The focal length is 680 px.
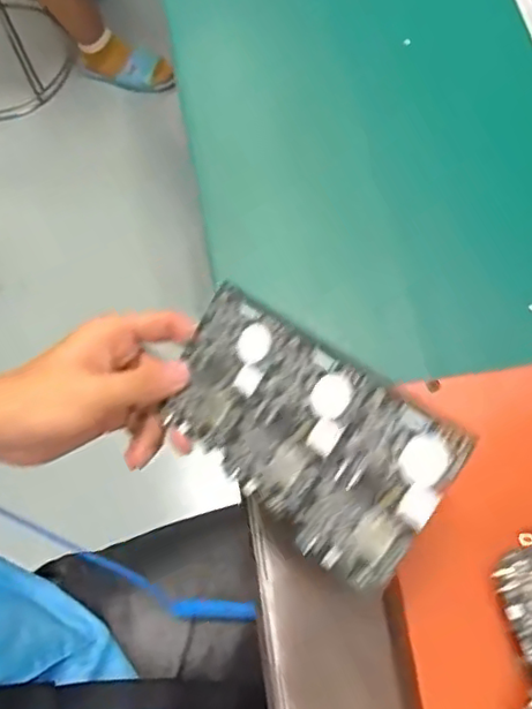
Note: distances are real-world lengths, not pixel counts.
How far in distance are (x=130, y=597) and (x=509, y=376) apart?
0.322 metres

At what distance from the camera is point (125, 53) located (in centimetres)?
145.1

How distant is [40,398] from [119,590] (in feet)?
0.726

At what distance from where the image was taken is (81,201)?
5.035 ft

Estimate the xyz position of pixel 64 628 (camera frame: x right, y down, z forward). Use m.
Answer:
(-0.142, 0.192, 0.474)

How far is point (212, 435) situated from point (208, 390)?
0.025 metres

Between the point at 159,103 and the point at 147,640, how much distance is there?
3.990 feet

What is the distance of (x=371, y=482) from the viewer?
0.308 metres

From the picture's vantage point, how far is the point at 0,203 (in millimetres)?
1559

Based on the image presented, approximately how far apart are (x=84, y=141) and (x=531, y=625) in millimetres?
1416

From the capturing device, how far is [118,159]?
150.3 centimetres

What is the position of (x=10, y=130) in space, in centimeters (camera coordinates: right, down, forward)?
(-56.4, -49.5, 149.3)

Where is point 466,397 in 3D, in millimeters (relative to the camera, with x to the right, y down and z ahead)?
(112, 24, 379)

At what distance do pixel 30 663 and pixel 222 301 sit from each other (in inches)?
10.55

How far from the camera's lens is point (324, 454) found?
32.5 centimetres

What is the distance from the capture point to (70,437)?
15.02 inches

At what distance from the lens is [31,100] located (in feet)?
4.779

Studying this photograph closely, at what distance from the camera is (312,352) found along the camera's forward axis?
13.41 inches
